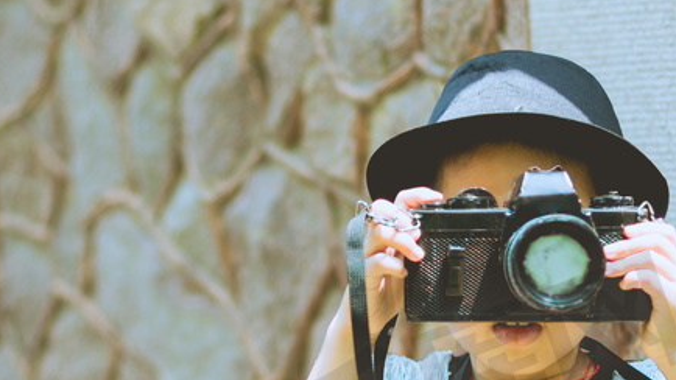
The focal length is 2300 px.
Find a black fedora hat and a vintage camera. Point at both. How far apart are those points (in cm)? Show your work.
Black fedora hat: at (517, 119), depth ≈ 188.4 cm
Vintage camera: at (522, 256), depth ≈ 177.7 cm
Offset in the image plane ≈ 11.8 cm
Depth offset = 188.4 − 177.7 = 10.7 cm
Straight-line distance = √(offset in the image plane² + depth offset²) = √(11.8² + 10.7²) = 15.9 cm
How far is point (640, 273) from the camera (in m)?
1.80
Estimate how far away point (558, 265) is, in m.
1.78
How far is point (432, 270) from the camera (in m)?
1.82
